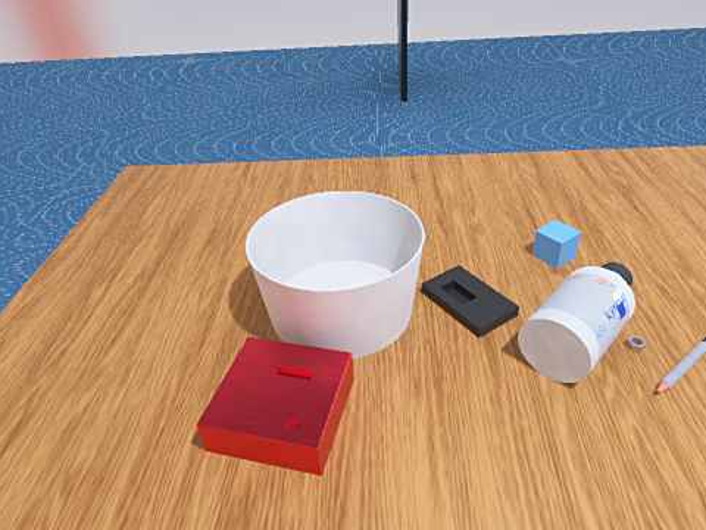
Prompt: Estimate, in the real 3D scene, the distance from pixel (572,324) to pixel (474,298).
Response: About 4.8 inches

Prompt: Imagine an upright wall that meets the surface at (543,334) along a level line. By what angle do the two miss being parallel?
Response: About 0 degrees

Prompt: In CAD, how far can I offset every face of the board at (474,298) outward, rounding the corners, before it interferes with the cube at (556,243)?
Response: About 3.4 inches

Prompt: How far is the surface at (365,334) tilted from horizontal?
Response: About 83 degrees

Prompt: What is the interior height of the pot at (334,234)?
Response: About 3.2 inches

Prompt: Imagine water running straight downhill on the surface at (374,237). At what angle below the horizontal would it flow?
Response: About 83 degrees

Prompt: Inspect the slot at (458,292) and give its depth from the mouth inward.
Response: About 0.4 inches

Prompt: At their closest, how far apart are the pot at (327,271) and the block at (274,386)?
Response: About 0.5 inches

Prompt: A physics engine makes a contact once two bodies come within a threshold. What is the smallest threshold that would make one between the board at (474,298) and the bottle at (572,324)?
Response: About 1.1 inches

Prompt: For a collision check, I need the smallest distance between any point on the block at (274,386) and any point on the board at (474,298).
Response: About 4.7 inches

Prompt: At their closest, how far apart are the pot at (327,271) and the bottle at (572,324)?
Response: About 3.8 inches

